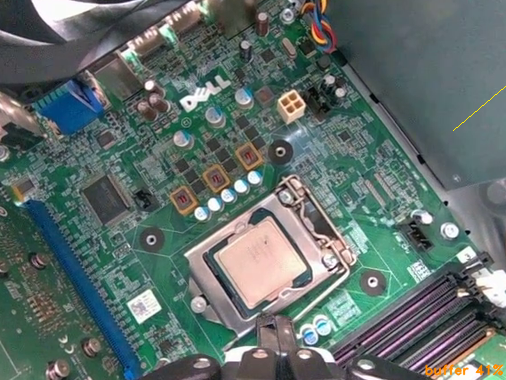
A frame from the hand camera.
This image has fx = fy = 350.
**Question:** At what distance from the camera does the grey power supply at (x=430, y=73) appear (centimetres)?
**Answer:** 13.7

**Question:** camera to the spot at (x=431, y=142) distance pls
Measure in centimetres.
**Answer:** 16.4

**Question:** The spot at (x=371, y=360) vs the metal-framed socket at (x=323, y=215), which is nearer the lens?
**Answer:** spot at (x=371, y=360)

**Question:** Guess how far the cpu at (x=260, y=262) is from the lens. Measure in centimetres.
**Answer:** 16.1

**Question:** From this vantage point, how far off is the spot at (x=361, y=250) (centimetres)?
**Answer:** 16.8

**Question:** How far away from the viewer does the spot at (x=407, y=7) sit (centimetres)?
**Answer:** 12.6

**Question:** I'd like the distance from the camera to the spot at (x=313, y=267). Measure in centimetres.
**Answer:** 16.2

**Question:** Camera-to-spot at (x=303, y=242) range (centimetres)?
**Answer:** 16.4

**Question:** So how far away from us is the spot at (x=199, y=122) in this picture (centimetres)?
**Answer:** 17.7

